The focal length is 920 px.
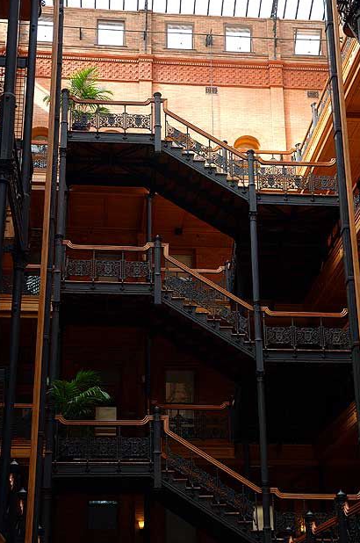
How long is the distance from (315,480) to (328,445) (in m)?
1.79

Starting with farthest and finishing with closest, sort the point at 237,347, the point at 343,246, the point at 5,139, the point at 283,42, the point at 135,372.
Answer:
1. the point at 283,42
2. the point at 135,372
3. the point at 237,347
4. the point at 343,246
5. the point at 5,139

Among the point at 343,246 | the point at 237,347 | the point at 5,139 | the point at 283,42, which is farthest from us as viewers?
the point at 283,42

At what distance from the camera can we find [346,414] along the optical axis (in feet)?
74.1

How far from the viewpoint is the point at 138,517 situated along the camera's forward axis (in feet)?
81.9

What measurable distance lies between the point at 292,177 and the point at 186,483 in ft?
27.7

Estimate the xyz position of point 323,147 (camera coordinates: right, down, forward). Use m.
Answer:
(3.89, -3.36, 24.78)

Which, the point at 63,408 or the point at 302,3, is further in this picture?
the point at 302,3

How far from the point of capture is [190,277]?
74.5ft

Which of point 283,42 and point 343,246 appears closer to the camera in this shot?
point 343,246

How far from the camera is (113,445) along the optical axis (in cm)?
2037

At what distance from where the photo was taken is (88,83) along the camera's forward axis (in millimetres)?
29881

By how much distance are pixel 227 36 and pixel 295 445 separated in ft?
49.3

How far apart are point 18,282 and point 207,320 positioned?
315 inches

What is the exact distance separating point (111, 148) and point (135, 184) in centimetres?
148

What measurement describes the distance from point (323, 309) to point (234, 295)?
3.95 metres

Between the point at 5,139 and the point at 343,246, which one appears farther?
the point at 343,246

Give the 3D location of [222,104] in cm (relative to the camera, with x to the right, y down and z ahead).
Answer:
(145, -568, 3122)

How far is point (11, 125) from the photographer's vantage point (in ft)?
41.0

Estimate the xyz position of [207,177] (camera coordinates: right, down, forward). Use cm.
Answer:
(70, -236, 2311)

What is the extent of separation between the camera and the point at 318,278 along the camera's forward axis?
26250 millimetres

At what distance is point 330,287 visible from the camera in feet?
83.4

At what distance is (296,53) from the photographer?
32601mm
